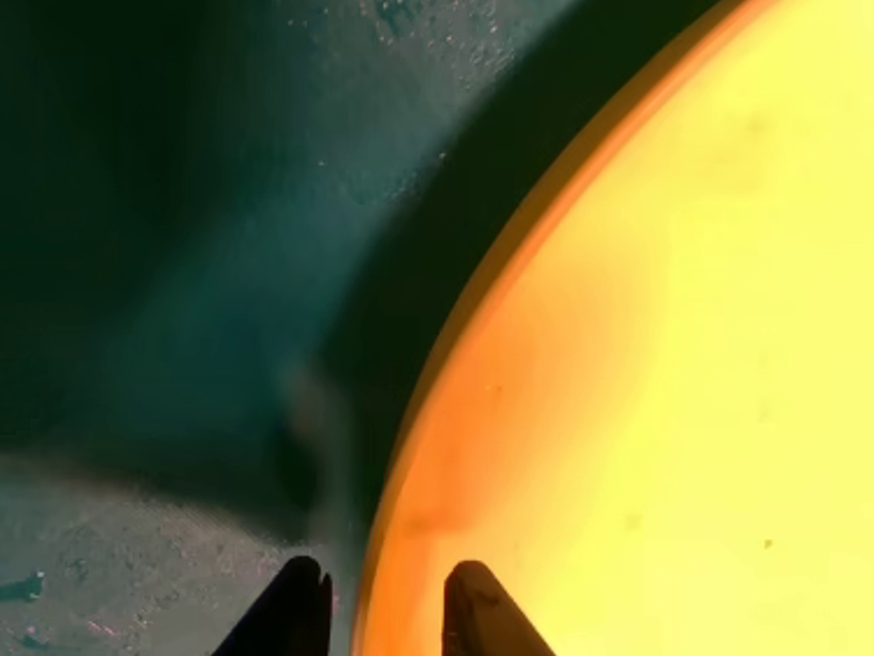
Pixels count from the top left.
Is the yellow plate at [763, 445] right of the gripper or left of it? right
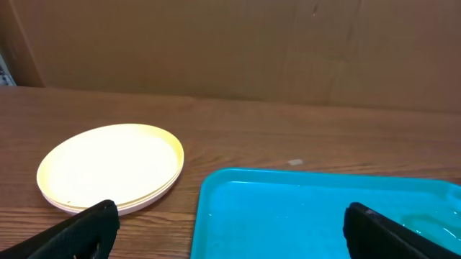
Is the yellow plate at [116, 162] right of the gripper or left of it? left
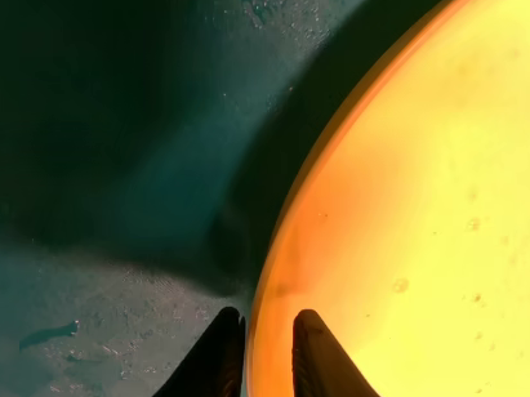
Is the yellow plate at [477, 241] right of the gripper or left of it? right
